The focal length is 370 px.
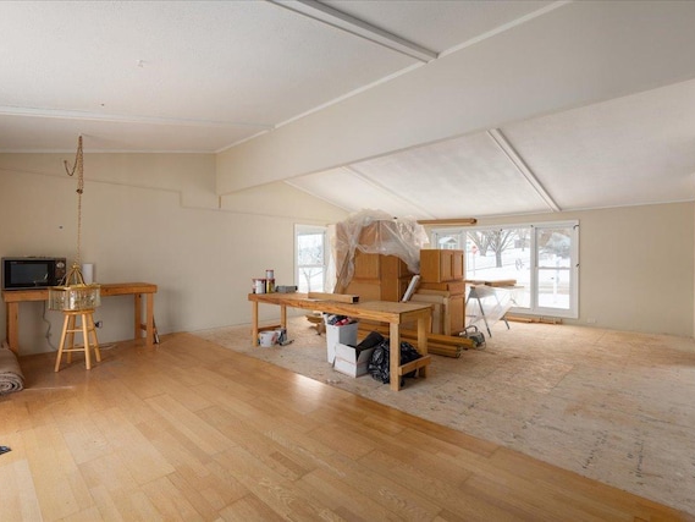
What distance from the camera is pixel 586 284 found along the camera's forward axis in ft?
20.2

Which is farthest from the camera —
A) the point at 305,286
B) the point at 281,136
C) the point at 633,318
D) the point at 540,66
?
the point at 305,286

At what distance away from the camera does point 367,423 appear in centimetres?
249

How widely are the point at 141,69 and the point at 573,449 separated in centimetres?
368

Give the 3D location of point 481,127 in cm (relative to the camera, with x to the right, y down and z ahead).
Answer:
(96, -95, 263)

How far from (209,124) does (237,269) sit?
9.16 ft

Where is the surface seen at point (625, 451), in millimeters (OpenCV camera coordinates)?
(1632, 1117, 2186)

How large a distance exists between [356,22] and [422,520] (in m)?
2.65

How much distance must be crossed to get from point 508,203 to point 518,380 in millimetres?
3682

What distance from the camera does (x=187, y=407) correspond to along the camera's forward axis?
2.71 m

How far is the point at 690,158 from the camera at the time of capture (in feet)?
13.6

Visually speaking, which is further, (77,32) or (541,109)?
(541,109)

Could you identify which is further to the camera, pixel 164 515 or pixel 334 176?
pixel 334 176

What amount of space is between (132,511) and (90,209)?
4.17 meters

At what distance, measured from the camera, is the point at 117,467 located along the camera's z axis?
6.33ft

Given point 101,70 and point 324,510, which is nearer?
point 324,510

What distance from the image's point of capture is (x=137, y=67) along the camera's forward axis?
8.02 ft

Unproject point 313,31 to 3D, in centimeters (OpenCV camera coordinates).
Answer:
(-22, -144, 228)

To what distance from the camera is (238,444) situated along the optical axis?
218 cm

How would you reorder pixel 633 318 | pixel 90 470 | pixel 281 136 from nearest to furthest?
pixel 90 470 → pixel 281 136 → pixel 633 318

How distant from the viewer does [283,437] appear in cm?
228

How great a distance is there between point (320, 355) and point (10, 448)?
8.78ft

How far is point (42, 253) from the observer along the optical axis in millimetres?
4202
